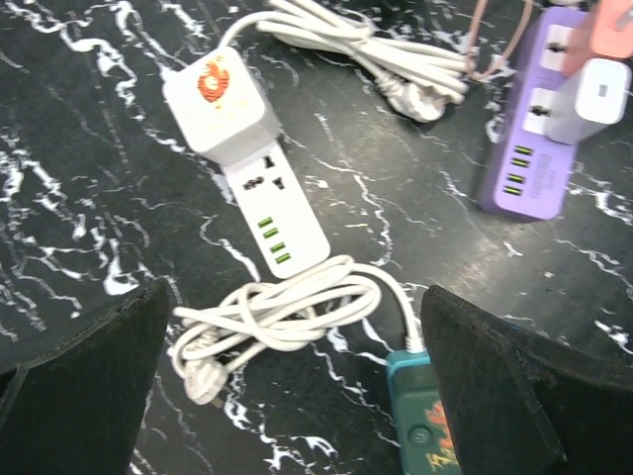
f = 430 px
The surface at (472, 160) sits 357 mm from the camera.
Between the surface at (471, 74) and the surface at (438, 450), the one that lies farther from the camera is the surface at (471, 74).
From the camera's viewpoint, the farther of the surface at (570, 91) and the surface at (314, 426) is the surface at (314, 426).
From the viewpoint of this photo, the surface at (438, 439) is 262 mm away.
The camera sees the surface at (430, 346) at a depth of 140 mm.
